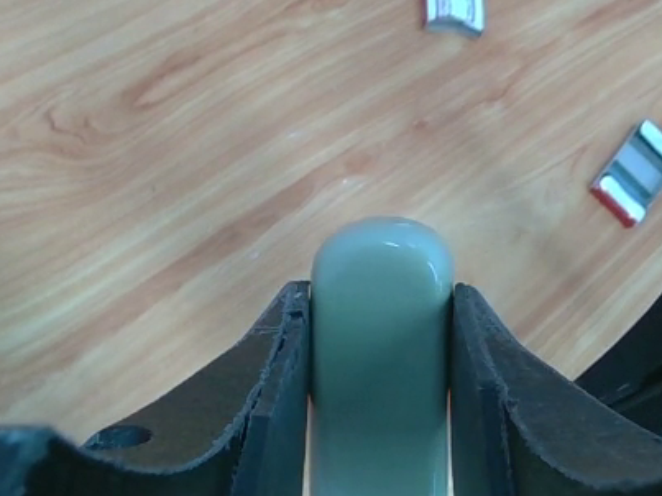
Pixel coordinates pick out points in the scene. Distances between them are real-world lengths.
[INFO] line length point (x=64, y=413) to point (x=523, y=414): 319 millimetres
[INFO] farther from camera (point (x=253, y=381) vs point (x=439, y=212)): Point (x=439, y=212)
[INFO] nearer the camera, point (x=523, y=414) or point (x=651, y=45): Point (x=523, y=414)
[INFO] straight-line distance point (x=253, y=381) to point (x=651, y=45): 498 millimetres
[INFO] point (x=64, y=413) depth: 357 millimetres
[INFO] point (x=376, y=76) distance from lens: 437 millimetres
[INFO] point (x=109, y=390) camera distance: 364 millimetres
